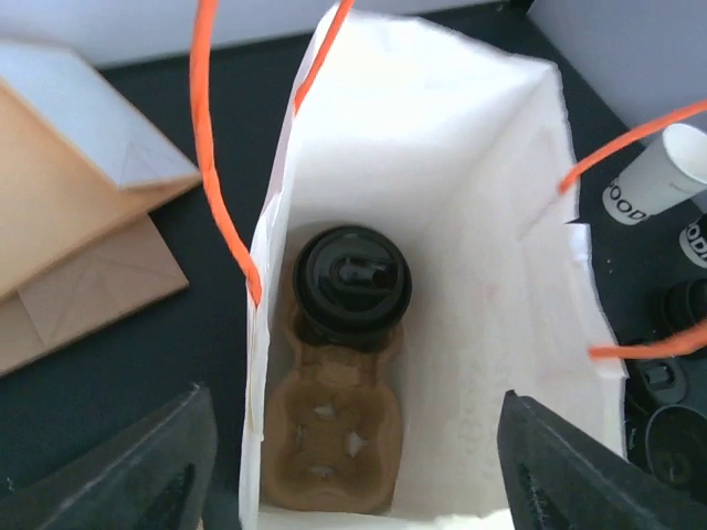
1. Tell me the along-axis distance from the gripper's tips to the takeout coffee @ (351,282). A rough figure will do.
approximately 21cm
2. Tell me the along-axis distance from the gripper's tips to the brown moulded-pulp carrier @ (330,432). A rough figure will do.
approximately 20cm
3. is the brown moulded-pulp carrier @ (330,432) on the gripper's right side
no
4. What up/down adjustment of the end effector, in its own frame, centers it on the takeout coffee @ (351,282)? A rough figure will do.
down by 7cm
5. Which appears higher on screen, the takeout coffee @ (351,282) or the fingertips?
the takeout coffee @ (351,282)
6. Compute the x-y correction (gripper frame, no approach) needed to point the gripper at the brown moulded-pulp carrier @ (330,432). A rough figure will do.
left by 2cm, then down by 21cm
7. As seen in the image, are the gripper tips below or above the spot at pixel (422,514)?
above
